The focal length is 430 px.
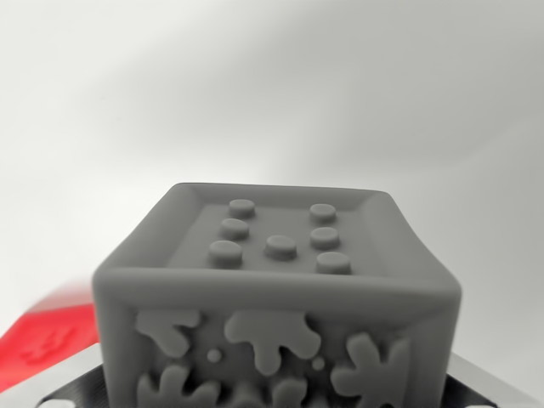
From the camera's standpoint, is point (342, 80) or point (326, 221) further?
point (342, 80)

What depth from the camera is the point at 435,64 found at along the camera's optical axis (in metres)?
0.191

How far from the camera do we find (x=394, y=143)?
0.201 metres

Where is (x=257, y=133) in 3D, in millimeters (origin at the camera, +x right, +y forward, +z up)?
(-10, 200, 33)

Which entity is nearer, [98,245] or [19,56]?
[19,56]

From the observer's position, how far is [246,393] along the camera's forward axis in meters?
0.074

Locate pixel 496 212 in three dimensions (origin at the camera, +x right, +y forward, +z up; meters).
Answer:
(0.106, 0.211, -0.004)

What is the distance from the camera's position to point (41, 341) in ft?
0.668

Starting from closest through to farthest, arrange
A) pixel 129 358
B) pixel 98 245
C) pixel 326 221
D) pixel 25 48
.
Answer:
pixel 129 358 → pixel 326 221 → pixel 25 48 → pixel 98 245

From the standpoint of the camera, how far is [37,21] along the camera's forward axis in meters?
0.186

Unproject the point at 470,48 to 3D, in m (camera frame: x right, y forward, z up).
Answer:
(0.084, 0.189, 0.069)

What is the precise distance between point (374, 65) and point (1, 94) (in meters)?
0.168

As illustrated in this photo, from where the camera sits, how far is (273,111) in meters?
0.197

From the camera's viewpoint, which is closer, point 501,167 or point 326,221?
point 326,221

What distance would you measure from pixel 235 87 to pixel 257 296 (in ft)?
0.473

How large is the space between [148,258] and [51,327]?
0.174 metres

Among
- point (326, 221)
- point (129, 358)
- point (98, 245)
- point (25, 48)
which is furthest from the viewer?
point (98, 245)

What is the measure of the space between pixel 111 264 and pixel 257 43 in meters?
0.144

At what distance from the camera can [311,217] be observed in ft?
0.308

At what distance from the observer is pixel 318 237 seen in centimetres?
8.2

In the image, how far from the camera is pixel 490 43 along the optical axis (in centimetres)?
18.8

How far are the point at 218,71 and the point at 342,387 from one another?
0.154 meters

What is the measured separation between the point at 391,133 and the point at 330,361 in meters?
0.147
